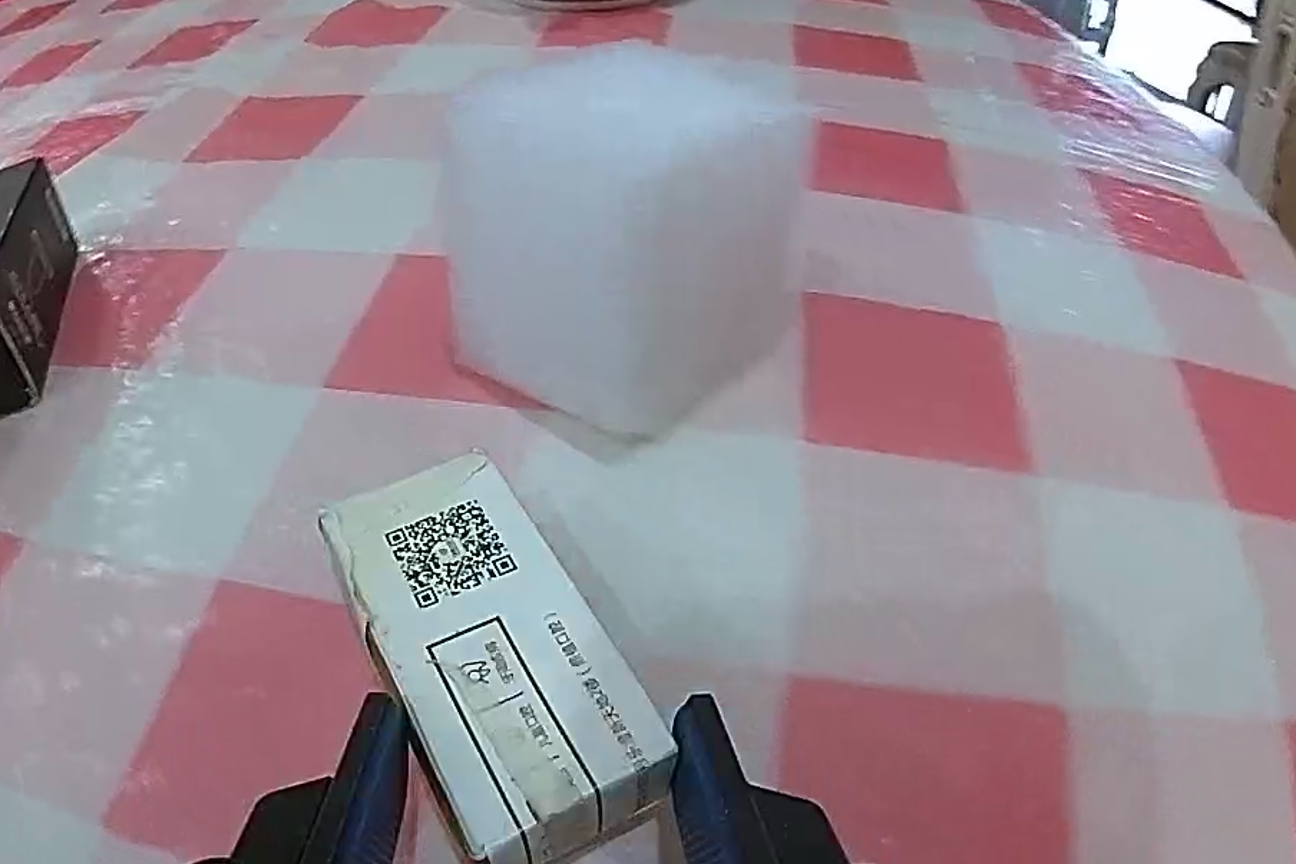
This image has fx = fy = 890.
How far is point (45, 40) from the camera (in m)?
0.461
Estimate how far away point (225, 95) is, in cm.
34.2
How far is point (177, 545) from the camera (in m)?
0.179
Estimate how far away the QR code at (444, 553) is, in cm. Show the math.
Physical size ~ 1.6 cm
Endpoints: (403, 571), (496, 532)
Apparent size = sqrt((496 - 403)**2 + (571 - 532)**2) = 101 px
Distance from the camera = focal length * physical size / apparent size = 890 * 1.6 / 101 = 14.1 cm
